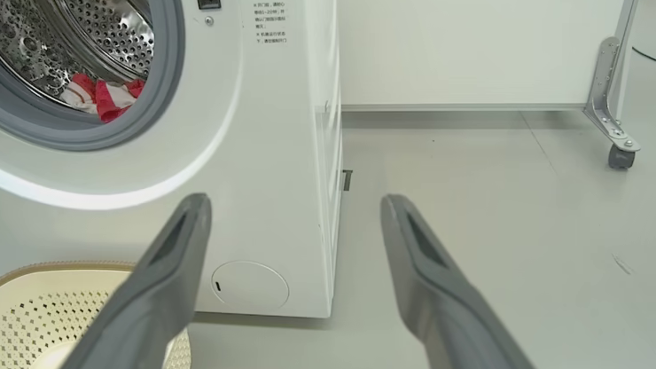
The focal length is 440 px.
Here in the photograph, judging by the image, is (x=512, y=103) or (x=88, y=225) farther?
(x=512, y=103)

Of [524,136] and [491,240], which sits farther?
[524,136]

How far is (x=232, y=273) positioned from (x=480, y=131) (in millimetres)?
734

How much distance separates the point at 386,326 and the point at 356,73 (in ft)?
1.89

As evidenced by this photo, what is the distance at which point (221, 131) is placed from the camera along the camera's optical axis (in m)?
0.44

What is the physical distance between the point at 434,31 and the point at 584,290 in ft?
1.80

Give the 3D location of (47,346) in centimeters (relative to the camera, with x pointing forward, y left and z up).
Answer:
(56.2, 38.3, -22.3)

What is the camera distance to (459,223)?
2.612ft

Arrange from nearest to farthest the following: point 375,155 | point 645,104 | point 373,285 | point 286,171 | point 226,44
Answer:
1. point 226,44
2. point 286,171
3. point 373,285
4. point 375,155
5. point 645,104

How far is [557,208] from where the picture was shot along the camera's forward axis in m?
0.83

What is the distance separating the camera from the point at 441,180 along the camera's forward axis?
0.90 metres

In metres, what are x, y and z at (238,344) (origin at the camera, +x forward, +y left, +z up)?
(0.584, 0.119, -0.214)

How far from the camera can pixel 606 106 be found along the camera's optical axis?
3.228 feet

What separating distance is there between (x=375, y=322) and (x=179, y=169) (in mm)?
340

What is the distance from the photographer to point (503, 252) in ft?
2.42

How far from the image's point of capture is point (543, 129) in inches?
41.73

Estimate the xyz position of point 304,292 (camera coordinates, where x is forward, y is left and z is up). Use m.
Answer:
(0.559, 0.030, -0.136)

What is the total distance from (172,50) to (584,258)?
680 mm

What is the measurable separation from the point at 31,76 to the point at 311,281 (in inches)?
17.61

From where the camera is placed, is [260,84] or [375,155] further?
[375,155]

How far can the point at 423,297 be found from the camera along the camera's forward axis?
3.14 inches

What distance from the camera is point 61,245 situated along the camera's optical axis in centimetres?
53.4

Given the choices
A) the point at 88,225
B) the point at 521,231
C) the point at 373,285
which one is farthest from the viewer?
the point at 521,231
